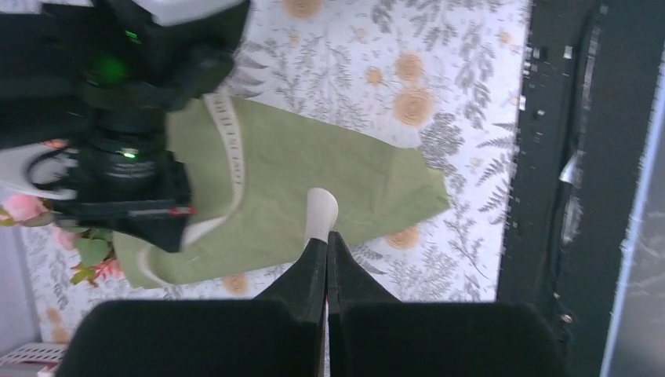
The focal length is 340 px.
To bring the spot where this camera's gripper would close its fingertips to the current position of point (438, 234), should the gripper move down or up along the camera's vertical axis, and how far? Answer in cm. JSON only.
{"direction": "down", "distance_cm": 3.1}

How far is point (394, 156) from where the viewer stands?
1.144ft

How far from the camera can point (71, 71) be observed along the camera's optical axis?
0.174 meters

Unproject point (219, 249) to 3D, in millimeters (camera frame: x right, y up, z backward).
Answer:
(-137, -68, -402)

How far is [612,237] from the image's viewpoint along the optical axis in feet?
1.160

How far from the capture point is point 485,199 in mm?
376

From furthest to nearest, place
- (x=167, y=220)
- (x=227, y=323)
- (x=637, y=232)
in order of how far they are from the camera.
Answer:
(x=637, y=232), (x=167, y=220), (x=227, y=323)

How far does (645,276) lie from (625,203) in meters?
0.085

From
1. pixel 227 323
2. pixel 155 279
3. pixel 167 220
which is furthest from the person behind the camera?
pixel 155 279

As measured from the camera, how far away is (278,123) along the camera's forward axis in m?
0.350

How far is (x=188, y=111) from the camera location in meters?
0.379

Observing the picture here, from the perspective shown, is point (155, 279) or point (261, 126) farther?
point (155, 279)

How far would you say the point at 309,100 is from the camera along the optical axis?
393mm

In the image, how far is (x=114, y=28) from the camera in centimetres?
19.8

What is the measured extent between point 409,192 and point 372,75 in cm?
13.6

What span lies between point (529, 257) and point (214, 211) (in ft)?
1.195

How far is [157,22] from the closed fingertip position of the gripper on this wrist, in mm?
129

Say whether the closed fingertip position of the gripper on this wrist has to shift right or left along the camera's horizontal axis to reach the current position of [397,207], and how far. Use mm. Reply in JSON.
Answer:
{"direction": "right", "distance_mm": 69}

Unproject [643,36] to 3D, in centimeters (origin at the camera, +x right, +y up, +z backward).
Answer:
(28.9, 14.5, -31.3)

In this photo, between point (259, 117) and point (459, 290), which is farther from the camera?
point (459, 290)

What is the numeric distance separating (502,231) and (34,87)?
1.351 feet

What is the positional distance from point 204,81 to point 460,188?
0.292m

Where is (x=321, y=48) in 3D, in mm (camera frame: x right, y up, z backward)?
(-15, 162, -378)

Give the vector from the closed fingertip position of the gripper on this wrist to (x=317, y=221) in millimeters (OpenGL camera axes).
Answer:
(-4, 7, 13)

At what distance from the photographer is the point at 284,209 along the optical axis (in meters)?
0.385

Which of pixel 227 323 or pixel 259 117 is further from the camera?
pixel 259 117

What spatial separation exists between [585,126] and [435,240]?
0.633ft
